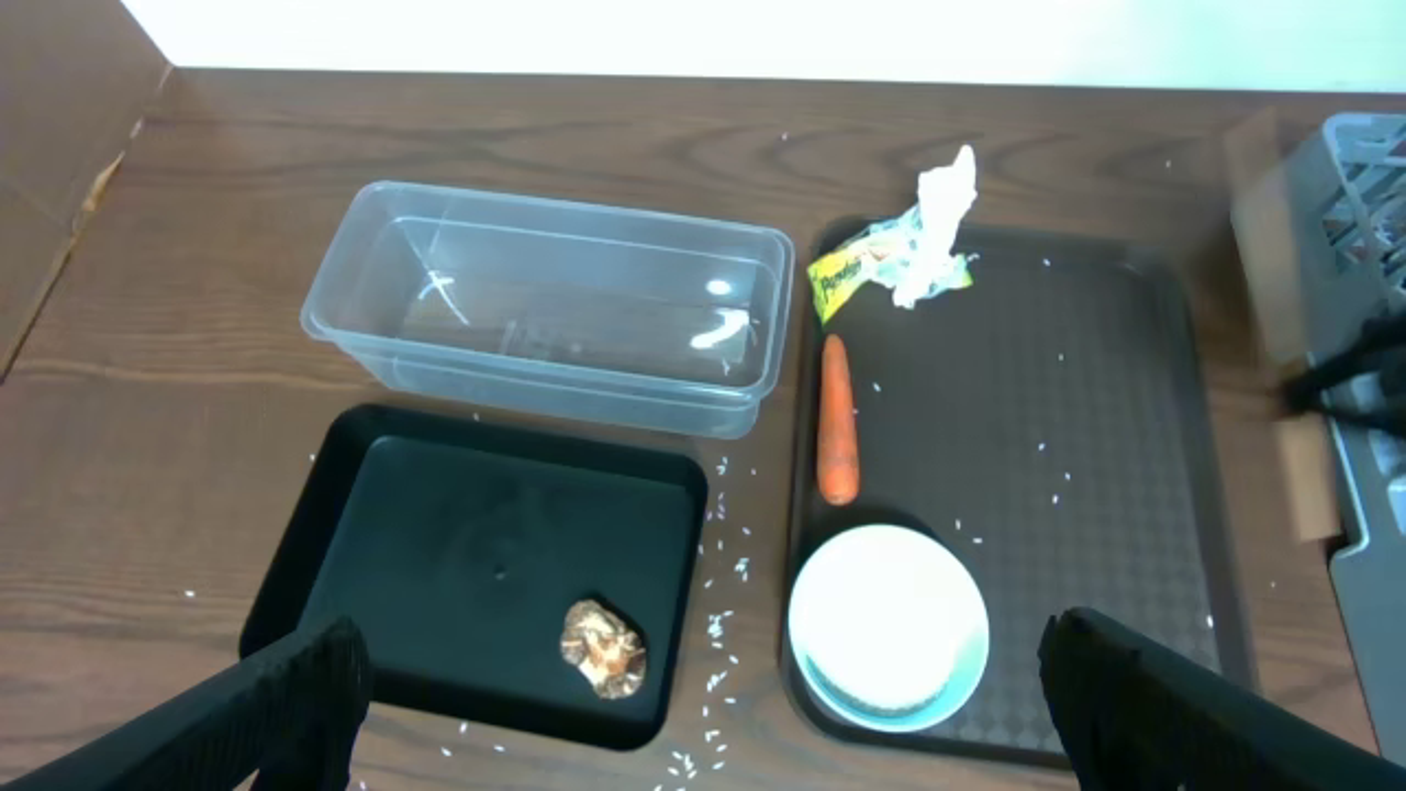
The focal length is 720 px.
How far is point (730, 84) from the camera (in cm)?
69.2
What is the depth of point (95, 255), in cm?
61.5
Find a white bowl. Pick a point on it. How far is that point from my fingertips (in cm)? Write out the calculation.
Where the fingertips would meet: at (701, 648), depth ≈ 9.5 cm
White bowl: at (886, 618), depth ≈ 45.8 cm
Ahead = object depth - fingertip depth = 45.8 - 9.5 = 36.3 cm
Right of the fingertips ≈ 11.5 cm
Down from the fingertips ≈ 10.9 cm
Total distance = sqrt(ahead^2 + right^2 + down^2) = sqrt(36.3^2 + 11.5^2 + 10.9^2) = 39.6 cm
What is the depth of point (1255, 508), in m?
0.505
